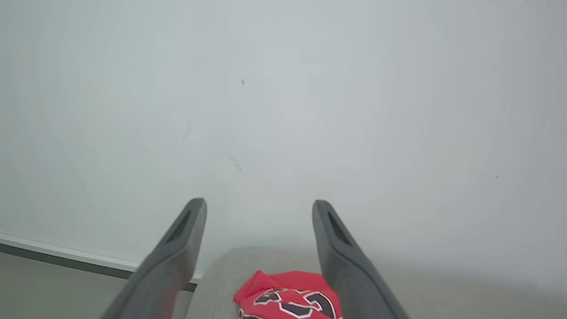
true distance the spot at pixel column 383, row 162 to the clothing at column 287, row 312 (m) = 0.372
deeper object, the clothing at column 287, row 312 vs the spot at pixel column 266, row 287 = spot at pixel column 266, row 287
the spot at pixel column 261, row 260 z-depth (m) = 0.465
farthest of the spot at pixel column 498, row 22 and the spot at pixel column 330, row 194 = spot at pixel column 330, row 194
more distant: the spot at pixel column 457, row 121 or the spot at pixel column 455, row 233 = spot at pixel column 455, row 233
camera depth of the spot at pixel column 383, row 162 (m) = 0.558
